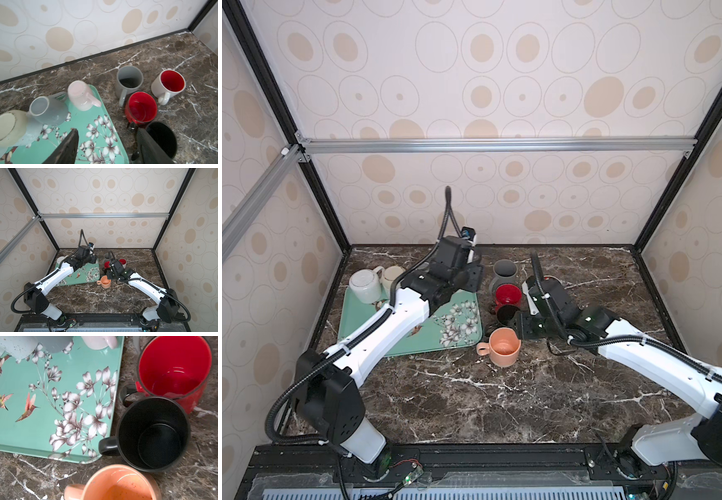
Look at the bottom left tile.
In the depth comparison of pixel (42,401) and pixel (216,419), the closer one is pixel (216,419).
In the depth comparison of pixel (163,410) and pixel (8,413), the closer one is pixel (163,410).
In the depth comparison of pixel (9,352) and pixel (22,484), the closer one is pixel (22,484).
The distance from the camera to pixel (63,372) is 376 mm.
